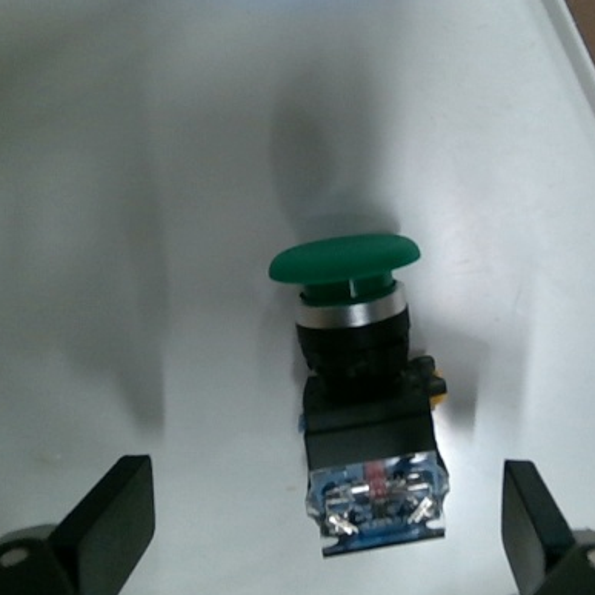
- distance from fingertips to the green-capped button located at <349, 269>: 58mm
